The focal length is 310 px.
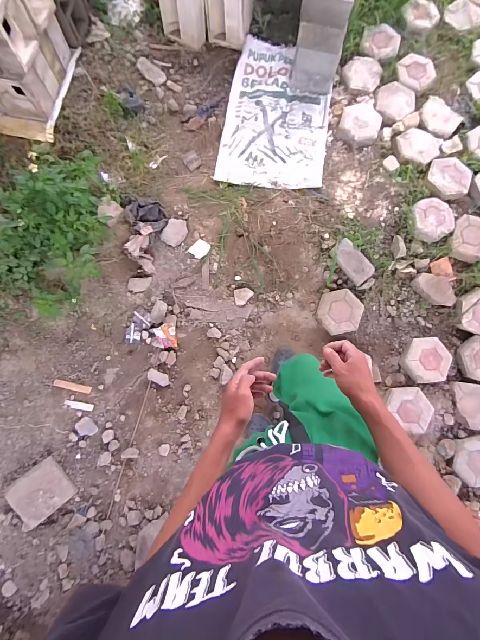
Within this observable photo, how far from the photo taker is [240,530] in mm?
303

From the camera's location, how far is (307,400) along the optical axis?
0.713 meters

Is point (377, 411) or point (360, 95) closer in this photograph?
point (377, 411)

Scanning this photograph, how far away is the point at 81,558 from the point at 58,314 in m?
1.022

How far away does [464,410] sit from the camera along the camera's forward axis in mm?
1340

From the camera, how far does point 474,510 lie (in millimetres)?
1263

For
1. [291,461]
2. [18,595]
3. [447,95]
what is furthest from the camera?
[447,95]

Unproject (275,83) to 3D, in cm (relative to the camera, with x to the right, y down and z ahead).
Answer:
(18.6, -120.1, 165.9)

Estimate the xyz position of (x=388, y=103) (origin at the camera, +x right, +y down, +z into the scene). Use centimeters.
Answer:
(73.2, -106.4, 157.9)

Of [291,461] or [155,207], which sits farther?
[155,207]

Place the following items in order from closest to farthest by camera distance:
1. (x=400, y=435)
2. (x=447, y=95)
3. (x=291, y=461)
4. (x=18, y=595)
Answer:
(x=291, y=461) < (x=400, y=435) < (x=18, y=595) < (x=447, y=95)

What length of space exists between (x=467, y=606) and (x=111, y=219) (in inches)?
62.47

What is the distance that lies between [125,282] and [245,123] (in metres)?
0.978

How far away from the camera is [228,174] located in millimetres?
1539

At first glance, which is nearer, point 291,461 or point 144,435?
point 291,461

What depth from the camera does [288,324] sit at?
4.944 feet

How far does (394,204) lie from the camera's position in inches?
57.54

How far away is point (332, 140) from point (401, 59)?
1.752 feet

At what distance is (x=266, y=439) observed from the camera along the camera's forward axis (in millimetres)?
533

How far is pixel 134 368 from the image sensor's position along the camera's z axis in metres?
1.487

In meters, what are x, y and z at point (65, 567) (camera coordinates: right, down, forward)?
(-0.687, 0.977, 1.202)

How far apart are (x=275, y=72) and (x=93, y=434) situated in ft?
6.522

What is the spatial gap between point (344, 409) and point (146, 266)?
1.161m
